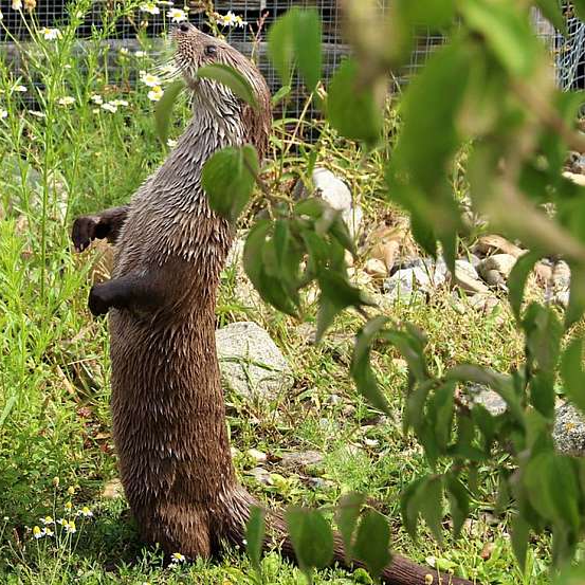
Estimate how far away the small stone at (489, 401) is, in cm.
874.2
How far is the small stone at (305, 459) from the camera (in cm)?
841.4
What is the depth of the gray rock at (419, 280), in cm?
1085.2
